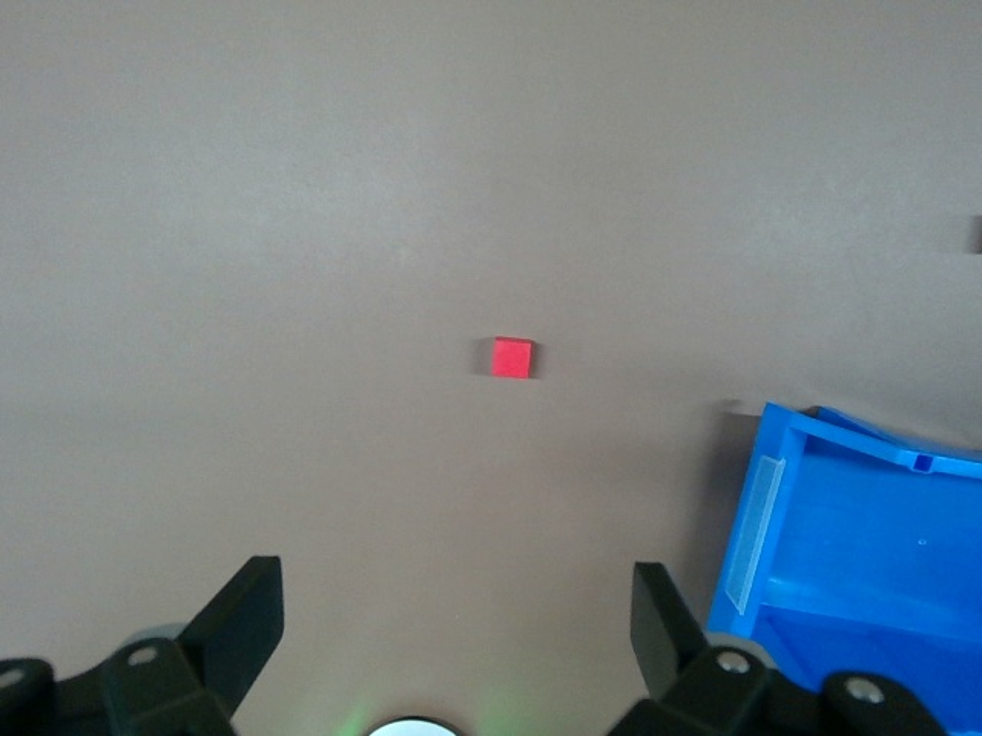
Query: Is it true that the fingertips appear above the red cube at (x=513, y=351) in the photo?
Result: no
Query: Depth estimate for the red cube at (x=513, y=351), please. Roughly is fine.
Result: ~22 inches
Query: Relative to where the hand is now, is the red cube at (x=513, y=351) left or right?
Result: right
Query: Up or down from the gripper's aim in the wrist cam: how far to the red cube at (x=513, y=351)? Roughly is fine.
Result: up 2 inches
